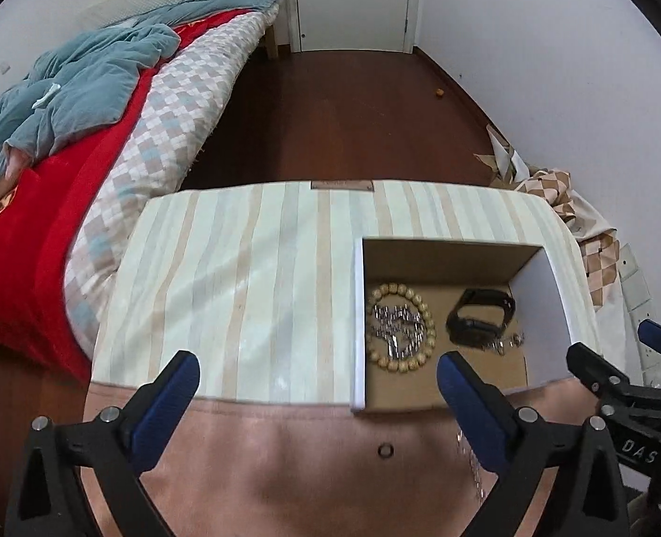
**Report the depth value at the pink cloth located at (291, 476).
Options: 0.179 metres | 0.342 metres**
0.179 metres

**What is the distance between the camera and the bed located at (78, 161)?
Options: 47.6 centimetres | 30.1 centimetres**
30.1 centimetres

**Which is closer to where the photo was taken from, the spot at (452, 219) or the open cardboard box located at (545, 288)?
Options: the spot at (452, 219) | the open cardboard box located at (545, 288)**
the open cardboard box located at (545, 288)

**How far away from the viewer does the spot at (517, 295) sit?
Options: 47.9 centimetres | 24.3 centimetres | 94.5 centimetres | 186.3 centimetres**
24.3 centimetres

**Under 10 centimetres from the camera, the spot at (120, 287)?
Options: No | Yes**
No

